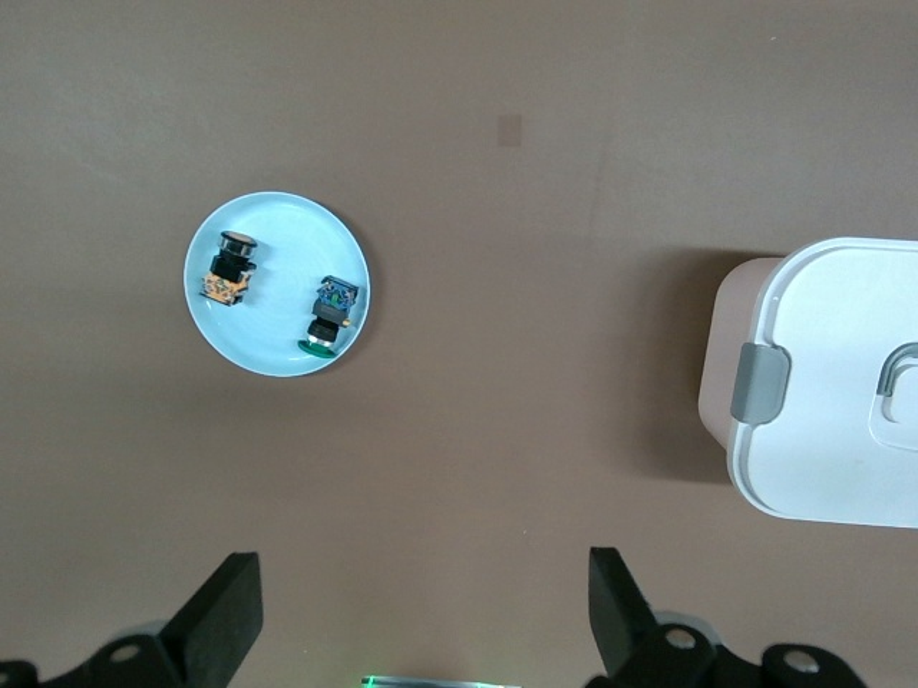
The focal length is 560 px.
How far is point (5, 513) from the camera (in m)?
0.625
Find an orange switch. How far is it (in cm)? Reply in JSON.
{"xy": [231, 271], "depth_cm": 54.0}
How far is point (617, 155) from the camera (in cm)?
54.5
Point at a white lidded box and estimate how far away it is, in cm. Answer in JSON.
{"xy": [832, 389], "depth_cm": 44.2}
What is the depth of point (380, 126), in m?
0.538
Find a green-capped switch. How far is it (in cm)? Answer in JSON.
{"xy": [332, 307], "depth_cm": 54.7}
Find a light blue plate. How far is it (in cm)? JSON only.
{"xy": [280, 208], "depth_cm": 55.2}
